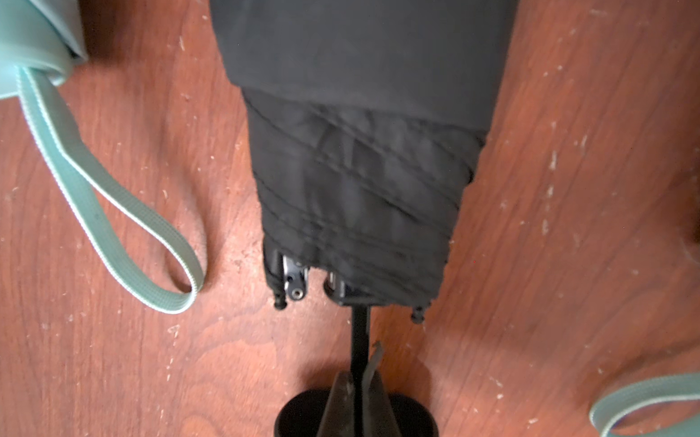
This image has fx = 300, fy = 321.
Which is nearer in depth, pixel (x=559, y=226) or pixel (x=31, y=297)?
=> Pixel (x=559, y=226)
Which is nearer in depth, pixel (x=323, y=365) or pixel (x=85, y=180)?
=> Pixel (x=85, y=180)
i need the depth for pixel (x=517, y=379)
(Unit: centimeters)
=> 10.4 centimeters
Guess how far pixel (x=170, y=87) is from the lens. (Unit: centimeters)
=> 10.0 centimeters
